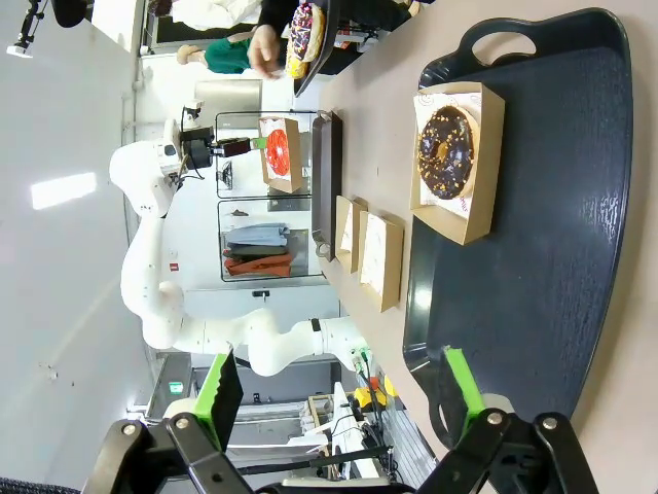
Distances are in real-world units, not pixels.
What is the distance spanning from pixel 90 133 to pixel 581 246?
11.900 feet

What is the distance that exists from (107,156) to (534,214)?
12.815 ft

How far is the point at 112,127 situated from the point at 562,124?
13.312 ft

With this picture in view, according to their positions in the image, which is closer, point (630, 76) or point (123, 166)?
point (630, 76)

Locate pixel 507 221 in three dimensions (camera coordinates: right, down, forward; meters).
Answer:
(0.152, -0.030, 0.302)

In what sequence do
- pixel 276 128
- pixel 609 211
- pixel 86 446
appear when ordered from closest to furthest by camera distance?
pixel 609 211 < pixel 276 128 < pixel 86 446

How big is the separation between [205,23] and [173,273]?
124.64 inches

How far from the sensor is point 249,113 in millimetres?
4081

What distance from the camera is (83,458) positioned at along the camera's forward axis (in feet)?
7.216

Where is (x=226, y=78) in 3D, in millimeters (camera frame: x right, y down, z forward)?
(-1260, -2078, 3936)

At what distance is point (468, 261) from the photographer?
370 millimetres

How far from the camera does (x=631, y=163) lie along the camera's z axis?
16.5cm

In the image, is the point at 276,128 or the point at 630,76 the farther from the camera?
the point at 276,128

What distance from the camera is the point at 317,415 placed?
355.9 cm

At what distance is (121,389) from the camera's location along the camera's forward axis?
327.2 cm

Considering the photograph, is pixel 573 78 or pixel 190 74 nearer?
pixel 573 78

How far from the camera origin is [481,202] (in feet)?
1.008

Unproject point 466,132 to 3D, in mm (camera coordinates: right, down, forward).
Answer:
(119, -111, 310)

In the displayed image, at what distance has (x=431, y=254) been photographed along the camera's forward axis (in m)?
0.442

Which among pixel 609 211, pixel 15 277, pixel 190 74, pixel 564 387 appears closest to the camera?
pixel 609 211

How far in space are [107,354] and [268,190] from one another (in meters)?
2.564

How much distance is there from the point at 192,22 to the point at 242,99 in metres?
2.201

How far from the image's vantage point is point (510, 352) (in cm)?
30.2
